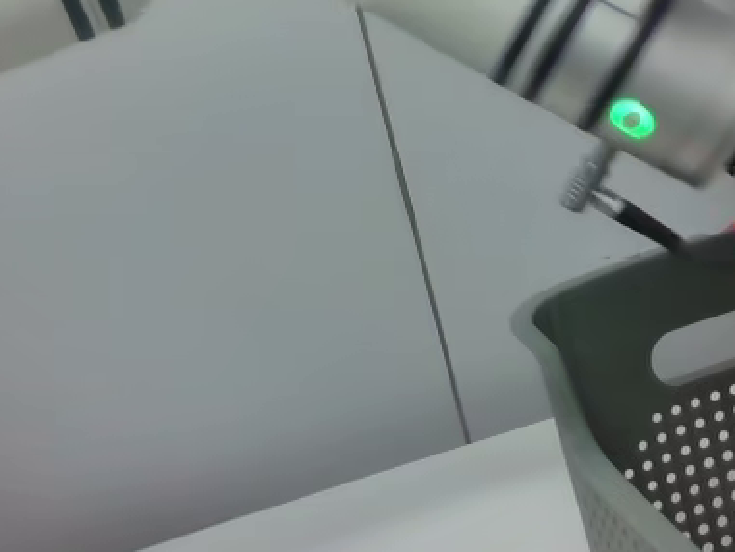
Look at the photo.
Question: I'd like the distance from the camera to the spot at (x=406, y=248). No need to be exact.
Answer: It's roughly 84 centimeters from the lens.

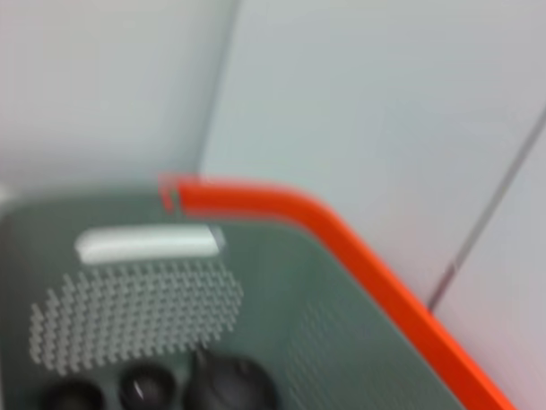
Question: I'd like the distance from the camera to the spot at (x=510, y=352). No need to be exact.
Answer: It's roughly 41 centimeters from the lens.

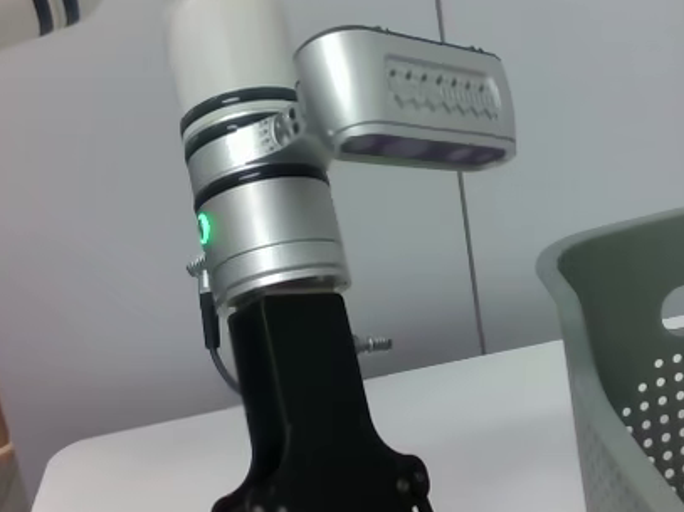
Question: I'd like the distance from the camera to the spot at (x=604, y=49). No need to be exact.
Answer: It's roughly 76 centimeters from the lens.

